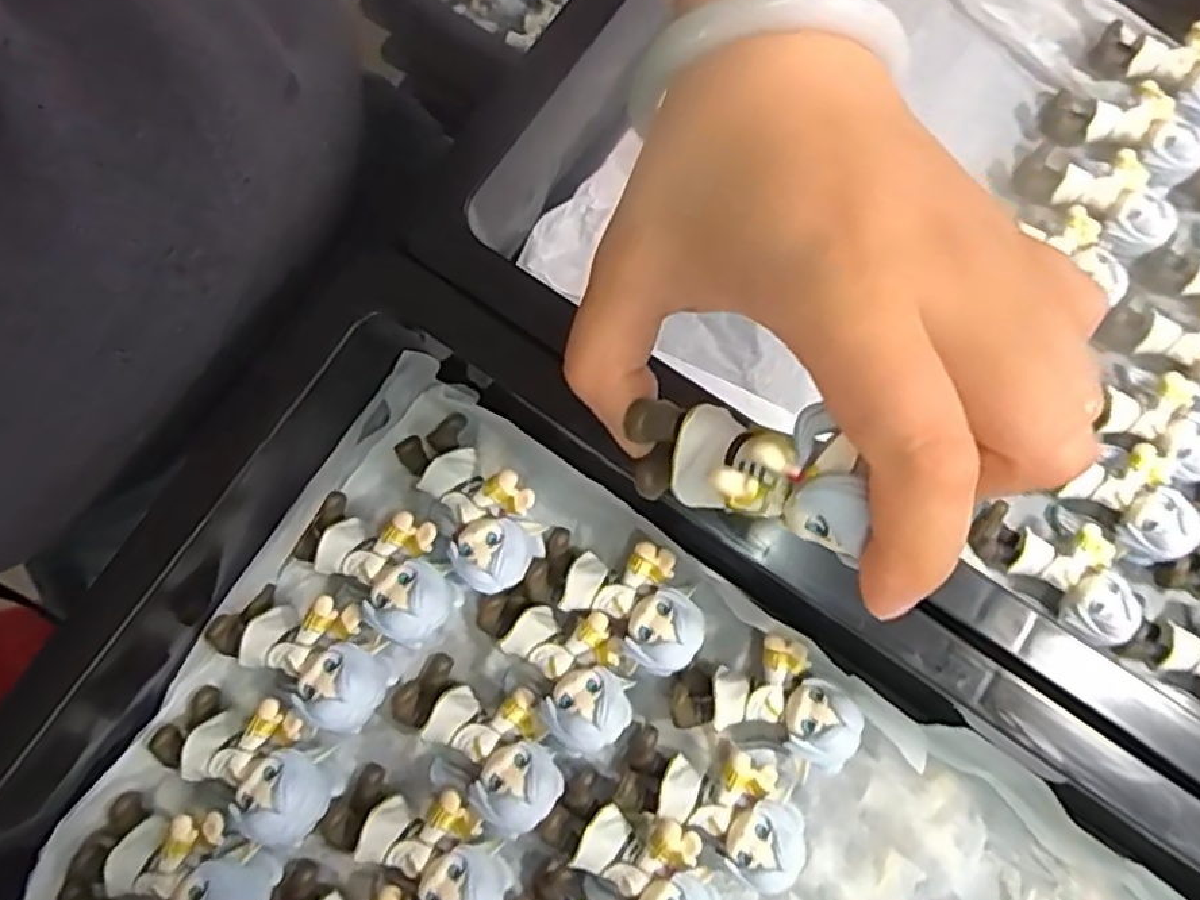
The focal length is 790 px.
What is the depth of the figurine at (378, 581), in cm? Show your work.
Opposite edges: (328, 500), (448, 621)
Real size ≈ 6.0 cm
Apparent size = √((448 − 328)² + (621 − 500)²) = 170 px
Distance from the camera = focal length × real size ÷ apparent size = 790 × 6.0 ÷ 170 = 27.9 cm
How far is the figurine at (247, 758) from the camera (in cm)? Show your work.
Opposite edges: (188, 699), (316, 826)
Real size ≈ 6.0 cm
Apparent size = √((316 − 188)² + (826 − 699)²) = 180 px
Distance from the camera = focal length × real size ÷ apparent size = 790 × 6.0 ÷ 180 = 26.3 cm
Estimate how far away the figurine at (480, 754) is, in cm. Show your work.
Opposite edges: (427, 663), (553, 809)
Real size ≈ 6.5 cm
Apparent size = √((553 − 427)² + (809 − 663)²) = 193 px
Distance from the camera = focal length × real size ÷ apparent size = 790 × 6.5 ÷ 193 = 26.6 cm
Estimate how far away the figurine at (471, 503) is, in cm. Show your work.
Opposite edges: (440, 422), (516, 585)
Real size ≈ 6.4 cm
Apparent size = √((516 − 440)² + (585 − 422)²) = 180 px
Distance from the camera = focal length × real size ÷ apparent size = 790 × 6.4 ÷ 180 = 28.1 cm
